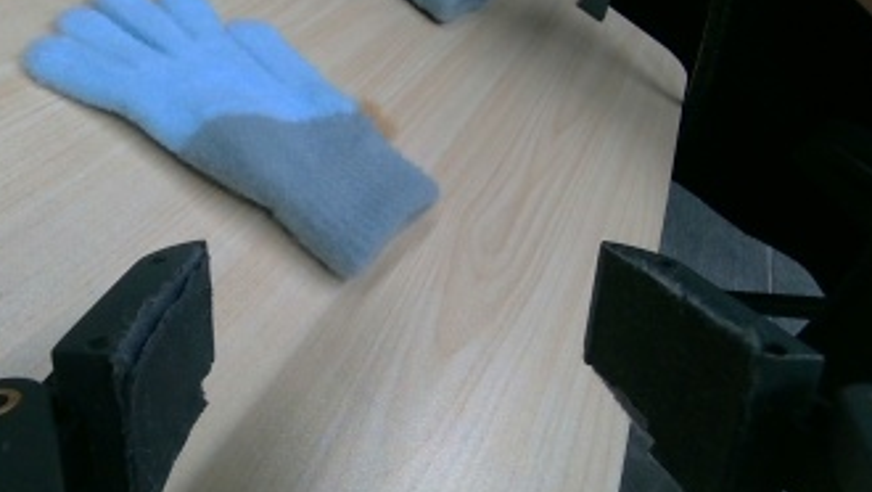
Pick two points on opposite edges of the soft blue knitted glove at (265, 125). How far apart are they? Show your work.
Real size ≈ 13.1 cm
Edge pixels: (83, 8), (410, 218)
Apparent size = √((410 − 83)² + (218 − 8)²) = 389 px
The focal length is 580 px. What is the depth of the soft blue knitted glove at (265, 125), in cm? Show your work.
Depth = focal length × real size ÷ apparent size = 580 × 13.1 ÷ 389 = 19.5 cm
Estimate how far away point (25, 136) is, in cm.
16.2
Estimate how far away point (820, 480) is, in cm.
6.4
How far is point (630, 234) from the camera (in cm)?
25.8
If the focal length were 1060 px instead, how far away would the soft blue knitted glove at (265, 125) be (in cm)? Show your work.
Depth = focal length × real size ÷ apparent size = 1060 × 13.1 ÷ 389 = 35.7 cm
